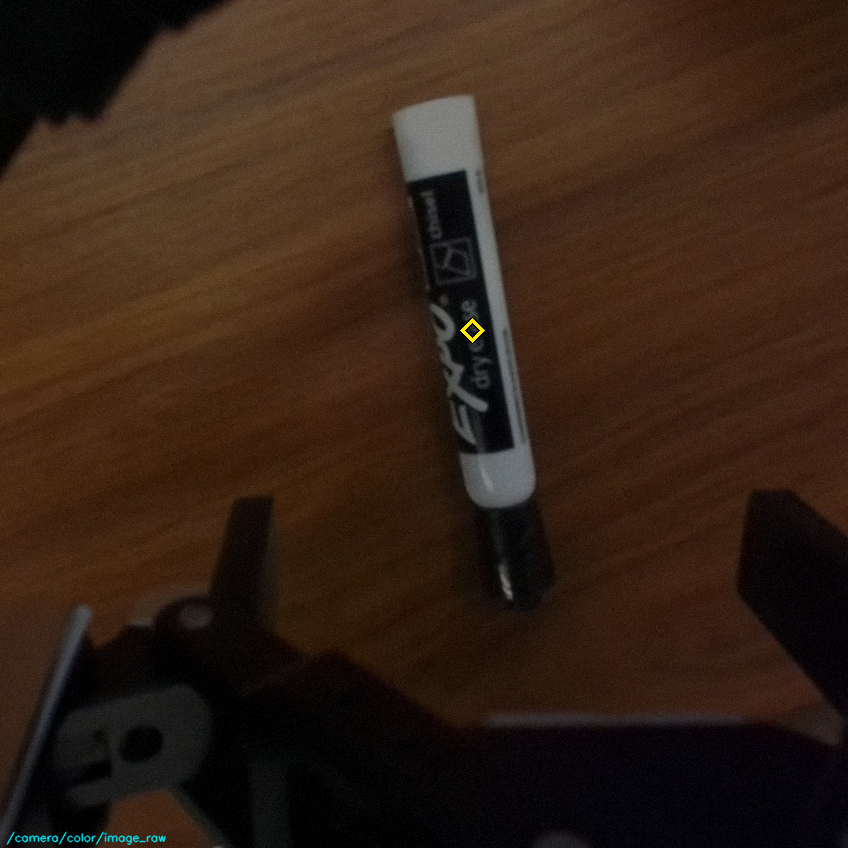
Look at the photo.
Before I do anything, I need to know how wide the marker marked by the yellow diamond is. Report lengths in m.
Roughly 0.017 metres
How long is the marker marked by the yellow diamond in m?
Roughly 0.119 metres
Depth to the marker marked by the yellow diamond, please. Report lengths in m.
Roughly 0.192 metres
